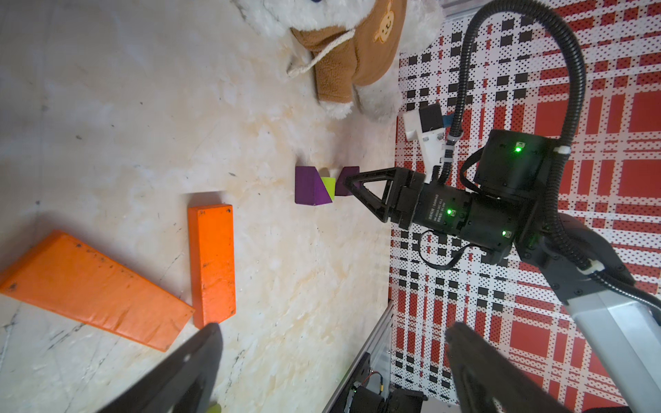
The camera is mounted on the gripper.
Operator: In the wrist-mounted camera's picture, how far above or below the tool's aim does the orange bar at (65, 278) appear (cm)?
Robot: Up: 0.6 cm.
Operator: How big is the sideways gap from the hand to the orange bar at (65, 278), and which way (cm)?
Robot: Left: 13.1 cm.
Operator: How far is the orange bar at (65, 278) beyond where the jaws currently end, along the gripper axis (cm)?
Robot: 2.4 cm.
